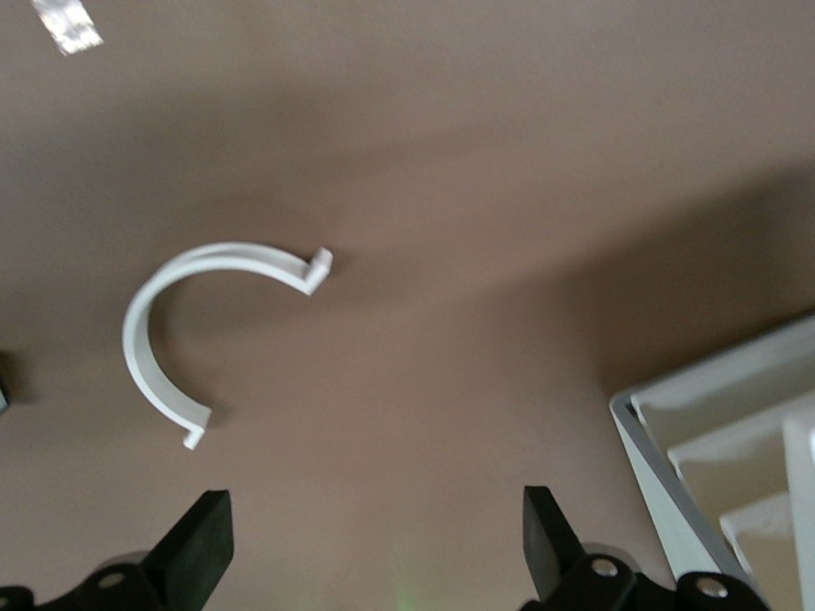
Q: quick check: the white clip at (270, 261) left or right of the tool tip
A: Left
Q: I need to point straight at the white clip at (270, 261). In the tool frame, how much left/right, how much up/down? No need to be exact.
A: Left 8 cm, up 8 cm
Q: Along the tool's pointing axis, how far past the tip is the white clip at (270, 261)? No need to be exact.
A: Around 17 cm
